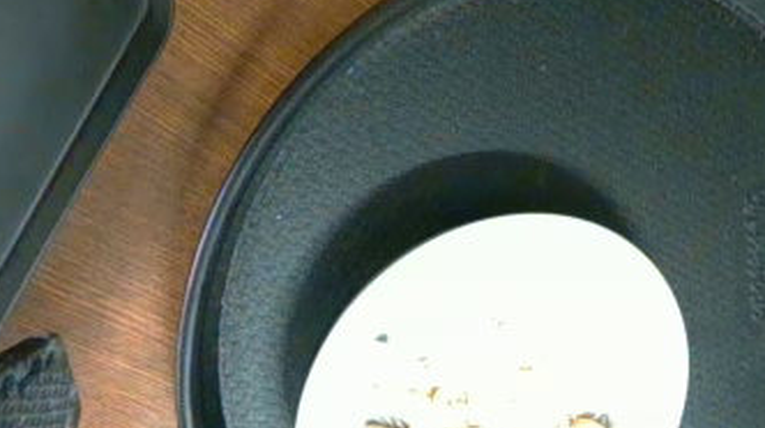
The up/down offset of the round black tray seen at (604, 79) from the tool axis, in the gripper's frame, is 2.5 inches down.
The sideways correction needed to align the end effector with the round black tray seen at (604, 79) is 2.8 inches to the right.
